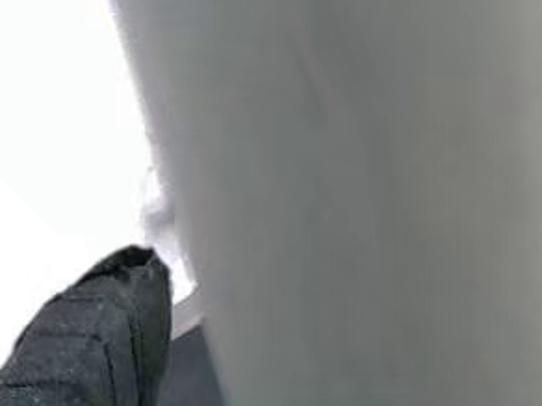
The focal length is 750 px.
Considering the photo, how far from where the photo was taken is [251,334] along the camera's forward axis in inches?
2.47

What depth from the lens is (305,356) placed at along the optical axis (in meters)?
0.059

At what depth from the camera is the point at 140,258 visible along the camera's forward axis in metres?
0.108

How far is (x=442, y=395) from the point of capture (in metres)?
0.055

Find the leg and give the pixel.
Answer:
(403,223)

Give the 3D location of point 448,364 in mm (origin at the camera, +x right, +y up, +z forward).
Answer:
(13, -12, 54)

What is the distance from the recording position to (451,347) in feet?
0.177

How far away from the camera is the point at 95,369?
0.071 m

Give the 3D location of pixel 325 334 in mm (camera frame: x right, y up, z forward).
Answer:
(4, -10, 57)

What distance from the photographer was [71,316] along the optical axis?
7.7 centimetres

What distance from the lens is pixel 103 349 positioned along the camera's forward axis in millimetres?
73
